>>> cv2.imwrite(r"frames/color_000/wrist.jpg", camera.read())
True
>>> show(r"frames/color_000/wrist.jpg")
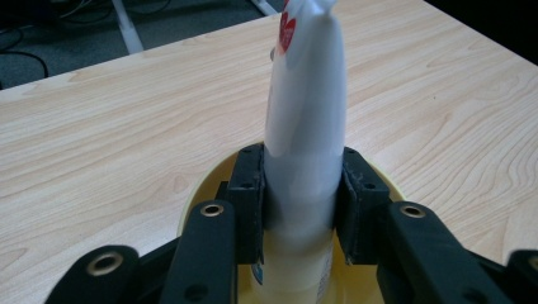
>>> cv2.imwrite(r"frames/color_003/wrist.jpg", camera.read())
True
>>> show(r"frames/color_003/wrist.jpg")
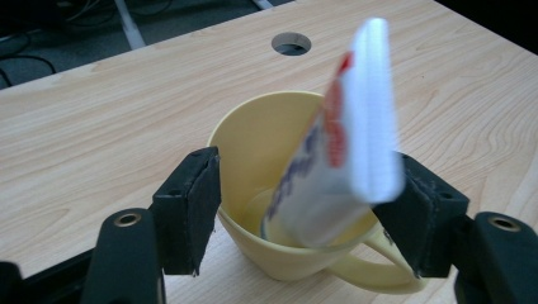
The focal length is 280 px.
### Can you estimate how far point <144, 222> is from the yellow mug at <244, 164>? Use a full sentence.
From the yellow mug at <244, 164> to point <144, 222> it is 0.108 meters.

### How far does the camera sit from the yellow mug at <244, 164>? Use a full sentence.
The camera's distance to the yellow mug at <244, 164> comes out to 0.171 meters.

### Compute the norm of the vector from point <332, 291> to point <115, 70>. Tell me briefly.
Between point <332, 291> and point <115, 70>, the distance is 0.307 meters.

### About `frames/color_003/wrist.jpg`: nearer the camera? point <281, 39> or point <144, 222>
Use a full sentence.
Looking at point <281, 39> and point <144, 222>, the camera sits closer to point <144, 222>.

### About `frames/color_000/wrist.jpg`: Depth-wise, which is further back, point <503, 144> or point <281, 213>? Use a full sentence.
Of point <503, 144> and point <281, 213>, the one sitting further away is point <503, 144>.

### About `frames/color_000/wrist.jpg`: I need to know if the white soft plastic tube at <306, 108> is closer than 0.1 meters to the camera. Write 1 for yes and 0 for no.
1

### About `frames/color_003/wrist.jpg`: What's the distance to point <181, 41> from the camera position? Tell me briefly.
The depth of point <181, 41> is 0.338 meters.

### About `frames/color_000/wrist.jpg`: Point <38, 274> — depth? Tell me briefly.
The photo places point <38, 274> at a depth of 0.174 meters.

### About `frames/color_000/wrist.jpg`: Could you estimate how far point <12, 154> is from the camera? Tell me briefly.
The z-distance from the camera to point <12, 154> is 0.222 meters.

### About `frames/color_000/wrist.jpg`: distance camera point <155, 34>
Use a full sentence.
From the look of it, point <155, 34> is 1.396 meters from the camera.

